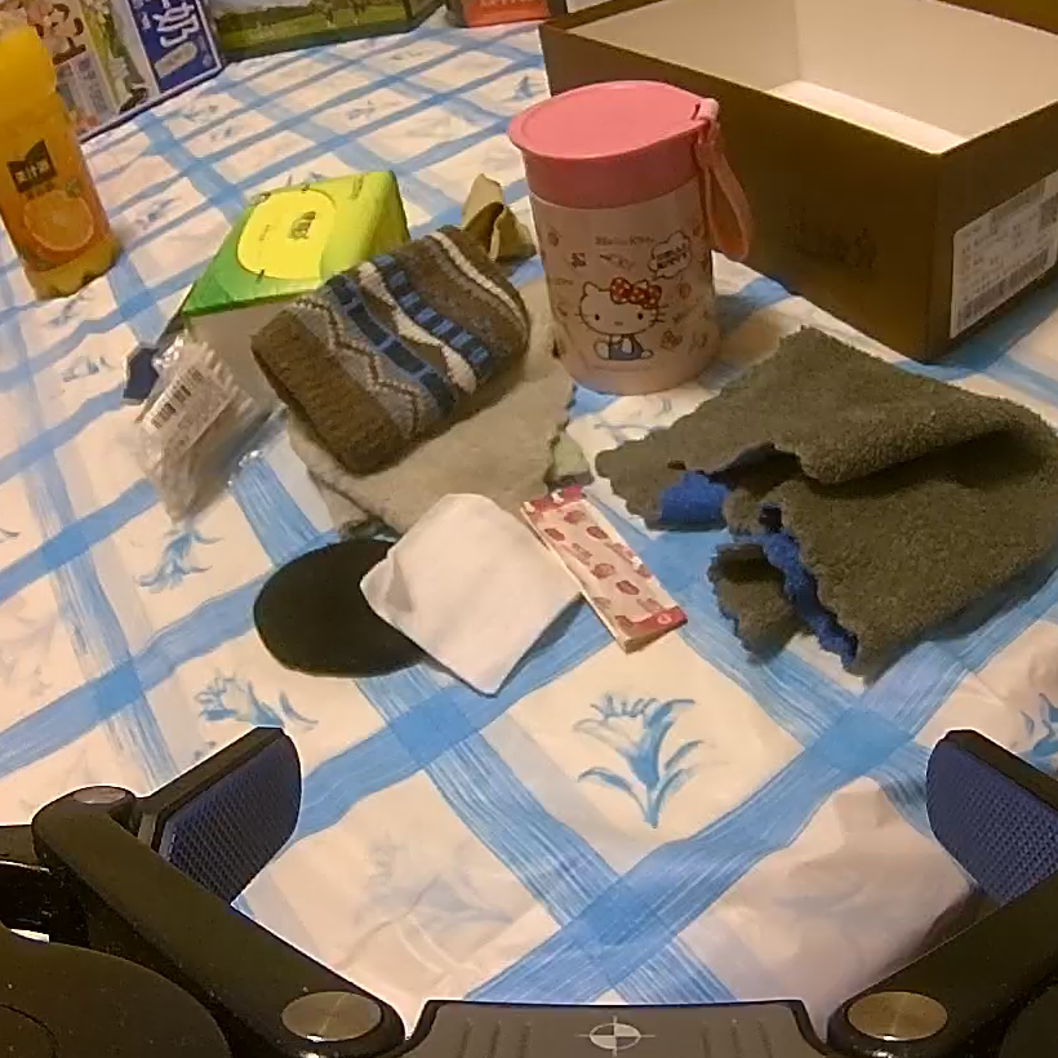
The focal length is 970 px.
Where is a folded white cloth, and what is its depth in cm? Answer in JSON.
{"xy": [469, 590], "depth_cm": 39.6}
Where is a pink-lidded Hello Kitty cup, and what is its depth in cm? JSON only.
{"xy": [623, 235], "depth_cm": 43.6}
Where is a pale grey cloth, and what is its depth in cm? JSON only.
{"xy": [462, 454], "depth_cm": 45.1}
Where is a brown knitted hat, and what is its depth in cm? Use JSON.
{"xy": [391, 351], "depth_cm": 45.9}
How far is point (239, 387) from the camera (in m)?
0.513
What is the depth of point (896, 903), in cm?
29.6
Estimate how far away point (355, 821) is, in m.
0.341
